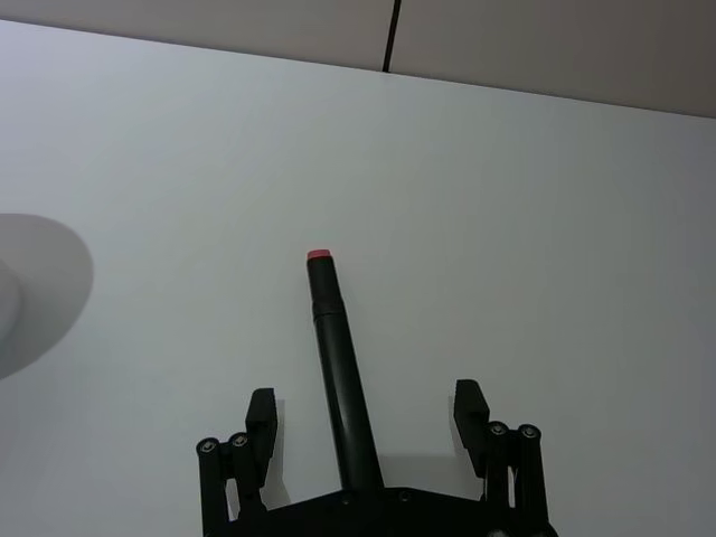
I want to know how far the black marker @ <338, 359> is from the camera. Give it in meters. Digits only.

0.196

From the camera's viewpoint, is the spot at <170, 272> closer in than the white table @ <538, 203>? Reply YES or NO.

YES

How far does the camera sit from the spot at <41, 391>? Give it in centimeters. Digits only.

19.1

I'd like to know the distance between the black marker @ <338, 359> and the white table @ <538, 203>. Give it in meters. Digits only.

0.179

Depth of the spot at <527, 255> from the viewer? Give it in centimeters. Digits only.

26.4

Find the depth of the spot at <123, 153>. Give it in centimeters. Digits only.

27.0

